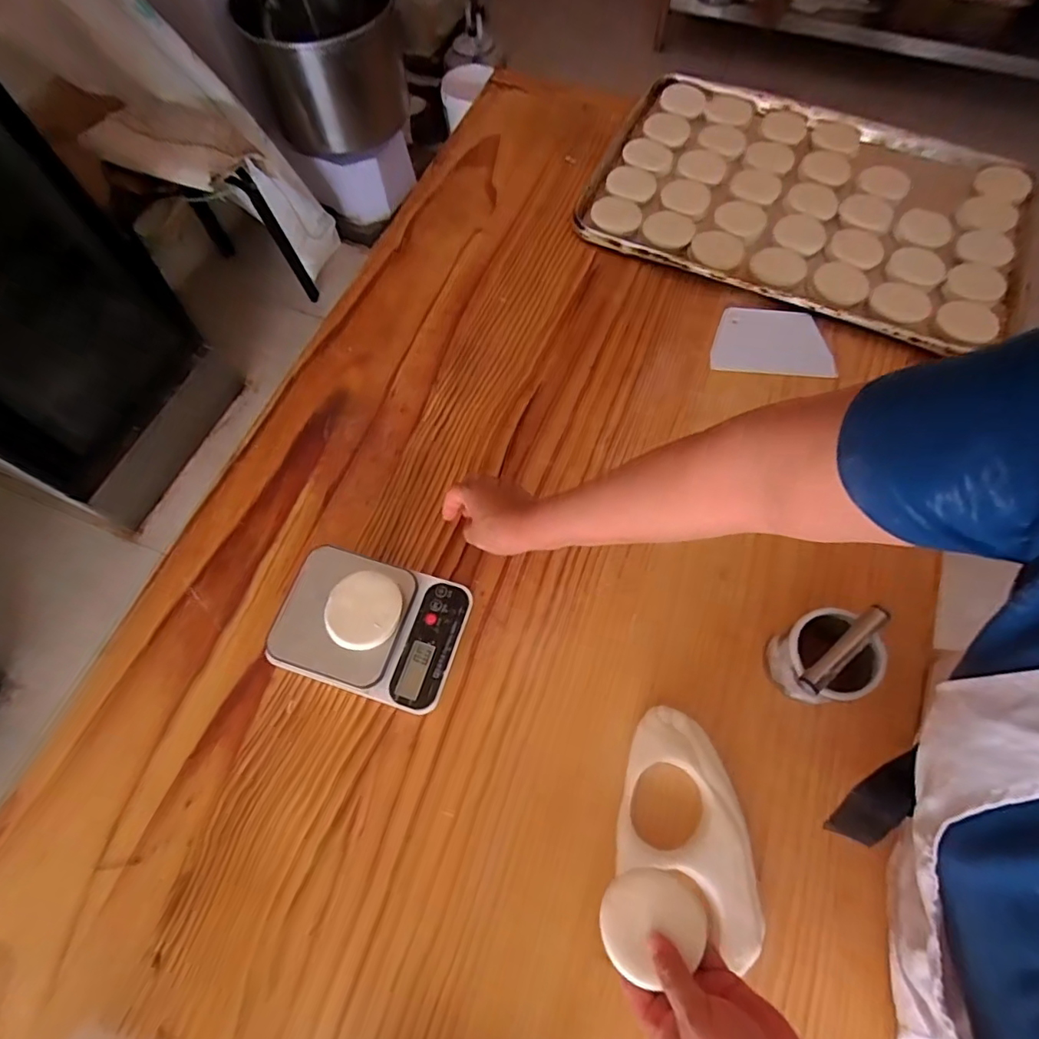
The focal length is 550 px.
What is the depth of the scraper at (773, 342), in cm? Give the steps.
Edge pixels: (709, 353), (834, 361)
Actual span ~ 17.0 cm
Apparent span = sqrt((834 - 709)**2 + (361 - 353)**2) = 125 px
Depth = focal length * actual span / apparent span = 550 * 17.0 / 125 = 74.8 cm
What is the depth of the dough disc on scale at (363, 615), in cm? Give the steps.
Edge pixels: (364, 570), (364, 651)
Actual span ~ 8.3 cm
Apparent span = 651 - 570 = 81 px
Depth = focal length * actual span / apparent span = 550 * 8.3 / 81 = 56.4 cm
